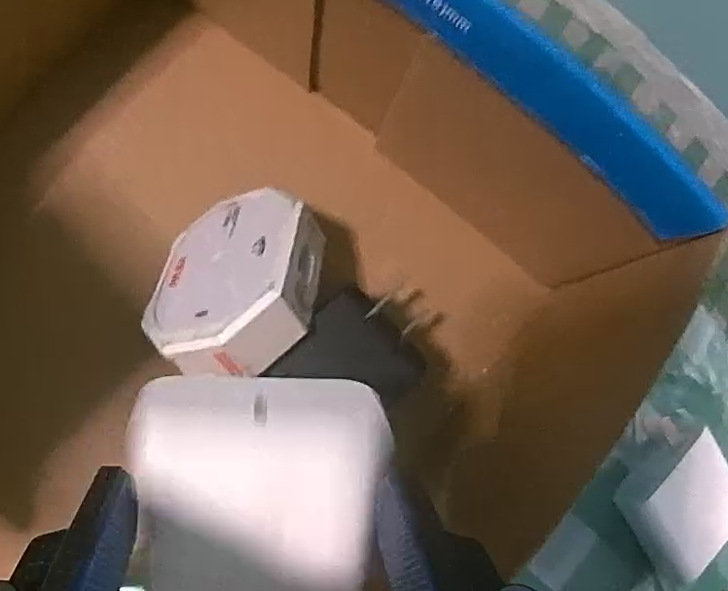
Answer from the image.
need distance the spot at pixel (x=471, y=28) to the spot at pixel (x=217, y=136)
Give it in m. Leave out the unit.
0.123
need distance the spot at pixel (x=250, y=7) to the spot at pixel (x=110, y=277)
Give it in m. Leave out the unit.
0.116
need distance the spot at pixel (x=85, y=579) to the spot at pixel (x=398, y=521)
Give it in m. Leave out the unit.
0.055
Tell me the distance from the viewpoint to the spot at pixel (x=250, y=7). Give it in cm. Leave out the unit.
20.3
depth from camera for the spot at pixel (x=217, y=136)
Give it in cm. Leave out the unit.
22.7
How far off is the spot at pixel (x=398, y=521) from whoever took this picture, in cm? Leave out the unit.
10.3
